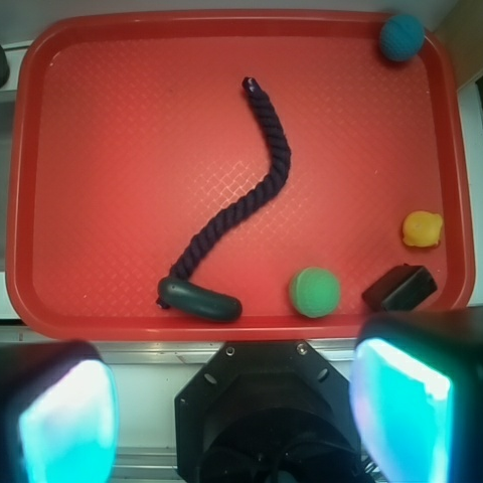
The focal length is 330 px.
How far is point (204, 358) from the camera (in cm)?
28.5
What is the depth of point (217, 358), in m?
0.267
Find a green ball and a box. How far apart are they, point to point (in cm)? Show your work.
Green ball: pixel (314, 291), depth ≈ 26.6 cm
Box: pixel (399, 289), depth ≈ 24.6 cm
Gap across the image ≈ 6.1 cm
Depth gap = 26.6 - 24.6 = 2.0 cm
Straight-line distance = √(gap across the image² + depth gap²) = √(6.1² + 2.0²) = 6.4 cm
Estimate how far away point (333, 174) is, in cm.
29.8
